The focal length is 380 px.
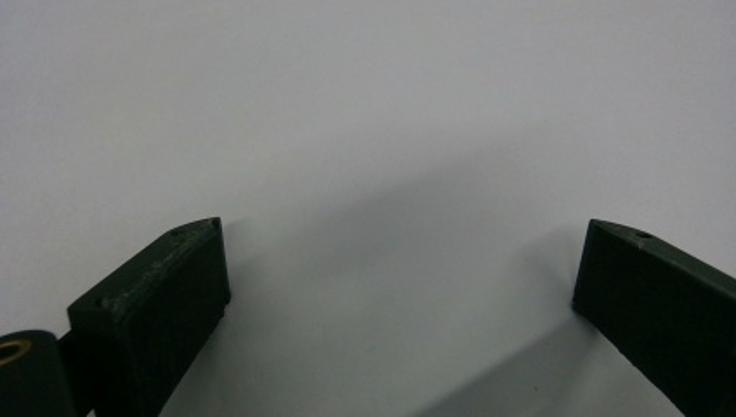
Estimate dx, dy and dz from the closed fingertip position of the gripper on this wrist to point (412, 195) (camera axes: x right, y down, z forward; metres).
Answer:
(0.004, -0.012, 0.005)

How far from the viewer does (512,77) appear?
14.0cm

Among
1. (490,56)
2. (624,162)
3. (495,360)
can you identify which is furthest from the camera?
(490,56)

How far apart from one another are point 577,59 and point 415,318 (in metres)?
0.12

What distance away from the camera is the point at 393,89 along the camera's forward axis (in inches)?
5.43

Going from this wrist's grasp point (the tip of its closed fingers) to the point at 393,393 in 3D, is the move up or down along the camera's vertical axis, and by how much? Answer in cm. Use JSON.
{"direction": "down", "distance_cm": 3.9}

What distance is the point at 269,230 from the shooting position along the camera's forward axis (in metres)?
0.11

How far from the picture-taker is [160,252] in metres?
0.07

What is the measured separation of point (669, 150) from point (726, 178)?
1.8cm

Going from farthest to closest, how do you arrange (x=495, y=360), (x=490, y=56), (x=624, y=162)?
(x=490, y=56), (x=624, y=162), (x=495, y=360)

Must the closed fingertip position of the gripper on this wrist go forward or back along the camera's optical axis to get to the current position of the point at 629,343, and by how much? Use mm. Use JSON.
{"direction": "back", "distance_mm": 40}

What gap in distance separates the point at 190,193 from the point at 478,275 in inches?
3.60

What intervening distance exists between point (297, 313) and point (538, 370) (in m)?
0.06

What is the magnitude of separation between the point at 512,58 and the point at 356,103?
0.06 metres

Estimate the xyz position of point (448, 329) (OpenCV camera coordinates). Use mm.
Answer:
(21, 32, 100)

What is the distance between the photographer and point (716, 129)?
0.13m

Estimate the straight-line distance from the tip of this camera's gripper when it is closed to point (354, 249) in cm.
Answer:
1.4

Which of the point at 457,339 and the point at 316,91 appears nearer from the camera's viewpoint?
the point at 457,339

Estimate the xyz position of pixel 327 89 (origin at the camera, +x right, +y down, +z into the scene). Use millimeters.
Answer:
(-15, -44, 138)

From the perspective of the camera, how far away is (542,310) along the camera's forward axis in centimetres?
10.2

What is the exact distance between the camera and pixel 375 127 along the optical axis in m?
0.13

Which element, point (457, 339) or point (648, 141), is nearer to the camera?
point (457, 339)

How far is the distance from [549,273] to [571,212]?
2.2cm

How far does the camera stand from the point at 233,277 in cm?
10.7

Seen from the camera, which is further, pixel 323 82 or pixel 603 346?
pixel 323 82

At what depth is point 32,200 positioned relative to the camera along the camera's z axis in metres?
0.12

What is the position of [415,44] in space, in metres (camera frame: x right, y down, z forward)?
(0.019, -0.065, 0.148)
